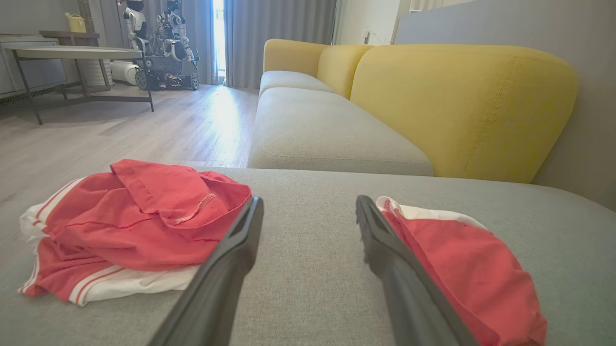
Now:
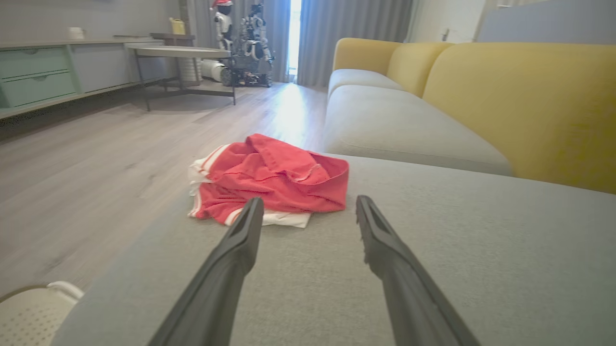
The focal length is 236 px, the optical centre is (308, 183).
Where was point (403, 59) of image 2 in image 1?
[330, 61]
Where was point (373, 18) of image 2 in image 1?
[300, 19]
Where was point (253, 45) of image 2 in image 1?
[172, 44]
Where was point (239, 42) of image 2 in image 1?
[157, 41]
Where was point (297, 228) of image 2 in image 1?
[178, 292]
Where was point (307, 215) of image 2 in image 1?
[193, 270]
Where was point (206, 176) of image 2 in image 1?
[43, 229]
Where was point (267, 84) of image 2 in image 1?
[193, 87]
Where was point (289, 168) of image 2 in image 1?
[170, 204]
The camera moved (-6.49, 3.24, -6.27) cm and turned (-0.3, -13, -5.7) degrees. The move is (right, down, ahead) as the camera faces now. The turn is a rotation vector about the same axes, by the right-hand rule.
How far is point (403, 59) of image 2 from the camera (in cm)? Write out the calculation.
In image 1: (330, 61)
Lens distortion: small
With the camera's turn undone = (330, 61) rotated by (0.3, 13, 5.7) degrees = (399, 58)
Disparity in x = 399 - 403 = -4 px, too small to triangulate
Estimated depth ~ 211.6 cm
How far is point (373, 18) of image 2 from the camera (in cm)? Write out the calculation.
In image 1: (300, 19)
Lens distortion: small
With the camera's turn undone = (300, 19) rotated by (0.3, 13, 5.7) degrees = (371, 16)
Disparity in x = 371 - 373 = -2 px, too small to triangulate
Estimated depth ~ 321.1 cm
